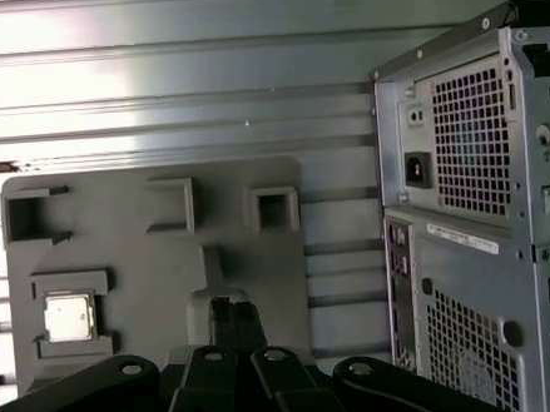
Width across the cpu, please. Give it in cm. Return JSON.

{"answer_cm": 3.6}

How far from the camera would you say the grey tray is? Give it in cm. Return JSON.

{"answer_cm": 36.6}

Tell me the distance between the camera and the computer case. Give it in cm. Return JSON.

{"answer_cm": 23.3}

